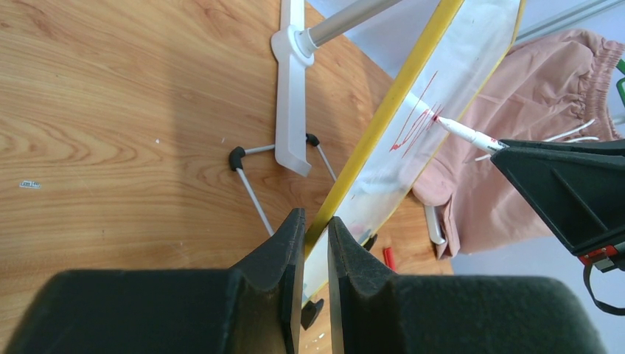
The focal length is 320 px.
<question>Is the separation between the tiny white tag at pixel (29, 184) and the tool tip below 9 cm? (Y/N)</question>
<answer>N</answer>
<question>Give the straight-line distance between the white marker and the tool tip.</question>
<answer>Around 13.7 cm</answer>
